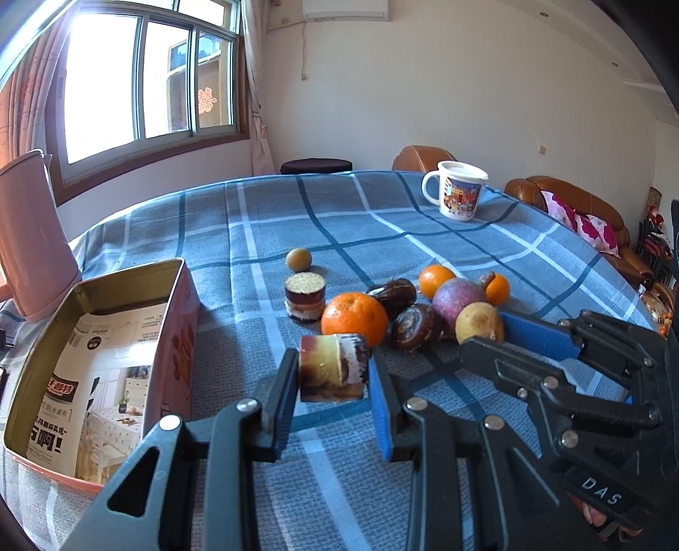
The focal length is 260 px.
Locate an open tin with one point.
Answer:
[101, 339]

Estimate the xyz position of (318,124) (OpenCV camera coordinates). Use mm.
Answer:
(-125, -1589, 2119)

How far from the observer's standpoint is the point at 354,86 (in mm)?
1856

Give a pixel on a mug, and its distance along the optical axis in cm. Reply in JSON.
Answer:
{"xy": [458, 191], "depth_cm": 40.2}

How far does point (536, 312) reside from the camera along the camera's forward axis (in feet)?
0.735

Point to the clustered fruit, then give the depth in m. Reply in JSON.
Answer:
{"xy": [354, 318], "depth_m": 0.171}

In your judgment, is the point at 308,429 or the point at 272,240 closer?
the point at 308,429

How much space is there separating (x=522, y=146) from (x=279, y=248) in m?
2.887

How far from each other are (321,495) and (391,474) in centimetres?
3.9

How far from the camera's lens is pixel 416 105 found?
186.4 centimetres

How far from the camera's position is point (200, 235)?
344 mm

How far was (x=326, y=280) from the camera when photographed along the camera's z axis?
262 millimetres

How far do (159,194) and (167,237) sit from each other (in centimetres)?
120.0

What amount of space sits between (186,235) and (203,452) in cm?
35.5

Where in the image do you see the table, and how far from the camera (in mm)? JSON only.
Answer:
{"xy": [382, 212], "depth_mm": 437}

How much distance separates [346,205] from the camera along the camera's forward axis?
432 mm

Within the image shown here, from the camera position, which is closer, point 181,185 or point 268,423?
point 268,423

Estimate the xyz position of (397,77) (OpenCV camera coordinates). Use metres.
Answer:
(0.606, -1.955, 1.732)

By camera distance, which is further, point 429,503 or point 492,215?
point 492,215

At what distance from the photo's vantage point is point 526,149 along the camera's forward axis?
182.1 cm

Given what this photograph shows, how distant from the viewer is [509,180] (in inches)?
81.22
